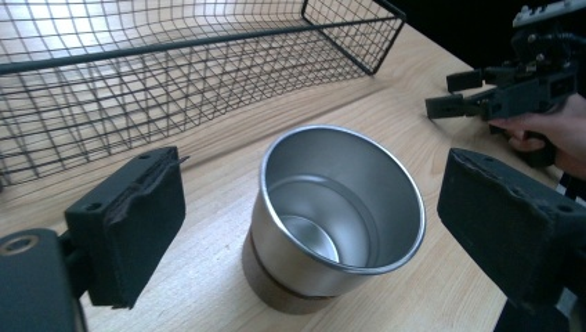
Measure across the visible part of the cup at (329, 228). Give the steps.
Real size ≈ 7.5 cm
Endpoints: (282, 135), (358, 286)
Size in pixels = √((358 - 282)² + (286 - 135)²) = 169 px
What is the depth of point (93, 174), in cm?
19.6
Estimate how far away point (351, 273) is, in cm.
11.2
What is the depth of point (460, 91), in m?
0.417
